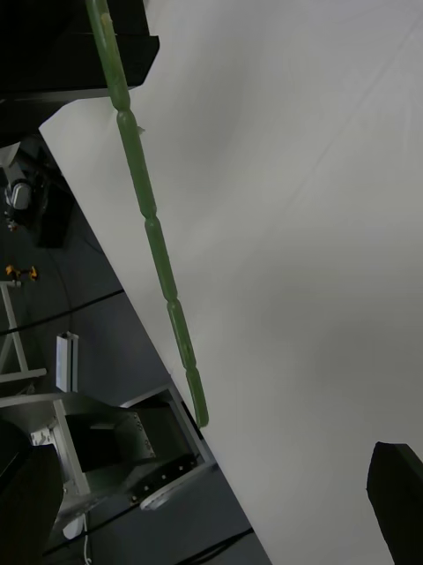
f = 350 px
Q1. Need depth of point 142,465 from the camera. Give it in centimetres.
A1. 55.5 centimetres

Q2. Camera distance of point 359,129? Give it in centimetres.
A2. 27.8 centimetres

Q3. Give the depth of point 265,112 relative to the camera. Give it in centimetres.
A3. 34.6 centimetres

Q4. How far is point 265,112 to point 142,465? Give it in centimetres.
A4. 53.5 centimetres

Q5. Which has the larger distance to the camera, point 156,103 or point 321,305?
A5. point 156,103

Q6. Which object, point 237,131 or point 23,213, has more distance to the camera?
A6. point 23,213

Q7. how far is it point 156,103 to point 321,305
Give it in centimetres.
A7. 36.7 centimetres

